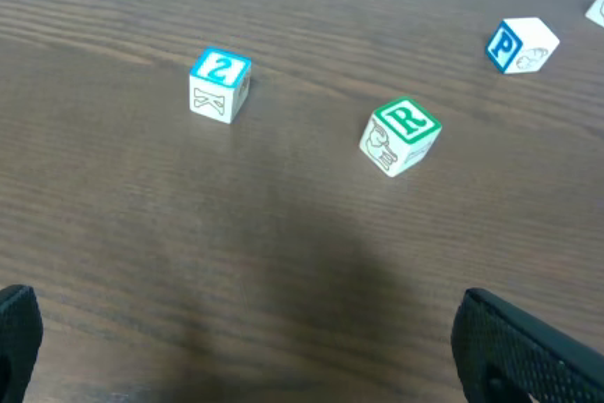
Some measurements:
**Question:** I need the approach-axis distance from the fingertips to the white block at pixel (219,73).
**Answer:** 18.7 centimeters ahead.

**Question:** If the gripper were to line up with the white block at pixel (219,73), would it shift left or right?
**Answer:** For the white block at pixel (219,73), it's left.

